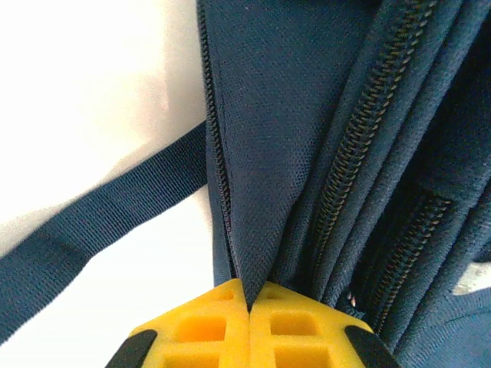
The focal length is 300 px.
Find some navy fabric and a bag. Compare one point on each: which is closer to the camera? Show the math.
Navy fabric: pixel (40, 267), depth ≈ 12.2 cm
Bag: pixel (347, 132), depth ≈ 7.1 cm
Comparison: 7.1 < 12.2
Closer to the camera: bag
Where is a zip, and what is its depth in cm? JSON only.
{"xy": [411, 19], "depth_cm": 6.0}
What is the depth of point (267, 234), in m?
0.08
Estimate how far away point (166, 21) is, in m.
0.12
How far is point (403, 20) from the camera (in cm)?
6.2
